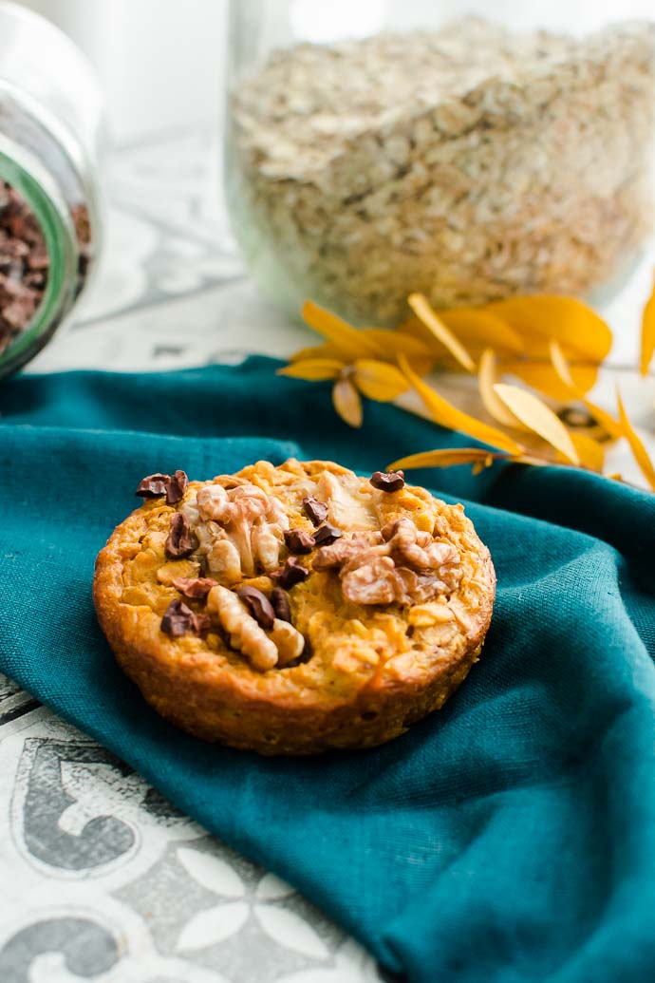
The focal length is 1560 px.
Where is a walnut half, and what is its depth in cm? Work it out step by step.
Pixel: (392, 565)
Edges: (313, 563), (458, 567)
Apparent span = √((458 - 313)² + (567 - 563)²) = 145 px
Physical span ≈ 2.9 cm
Distance from the camera = focal length × physical span / apparent span = 1560 × 2.9 / 145 = 31.2 cm
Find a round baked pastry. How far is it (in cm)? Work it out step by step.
Pixel: (293, 604)
Edges: (96, 597), (491, 610)
Apparent span = √((491 - 96)² + (610 - 597)²) = 395 px
Physical span ≈ 7.8 cm
Distance from the camera = focal length × physical span / apparent span = 1560 × 7.8 / 395 = 30.8 cm
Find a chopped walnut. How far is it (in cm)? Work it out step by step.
Pixel: (236, 529)
Edges: (200, 488), (273, 569)
Apparent span = √((273 - 200)² + (569 - 488)²) = 109 px
Physical span ≈ 2.2 cm
Distance from the camera = focal length × physical span / apparent span = 1560 × 2.2 / 109 = 31.5 cm
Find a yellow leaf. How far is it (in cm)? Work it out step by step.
Pixel: (457, 415)
Edges: (398, 360), (520, 453)
Apparent span = √((520 - 398)² + (453 - 360)²) = 153 px
Physical span ≈ 3.8 cm
Distance from the camera = focal length × physical span / apparent span = 1560 × 3.8 / 153 = 38.7 cm
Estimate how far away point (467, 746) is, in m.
0.298
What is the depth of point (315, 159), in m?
0.428
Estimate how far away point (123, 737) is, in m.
0.298
